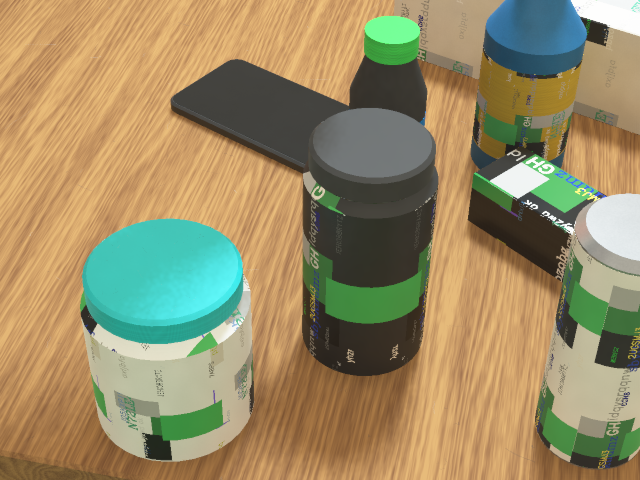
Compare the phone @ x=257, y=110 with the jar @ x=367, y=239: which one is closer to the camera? Looks like the jar.
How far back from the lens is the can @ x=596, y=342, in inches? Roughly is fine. Estimated at 19 inches.
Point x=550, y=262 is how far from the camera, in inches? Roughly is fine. Maybe 26 inches.
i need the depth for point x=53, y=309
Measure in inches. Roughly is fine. Around 25 inches.
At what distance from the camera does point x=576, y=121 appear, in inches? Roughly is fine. Its depth is about 31 inches.
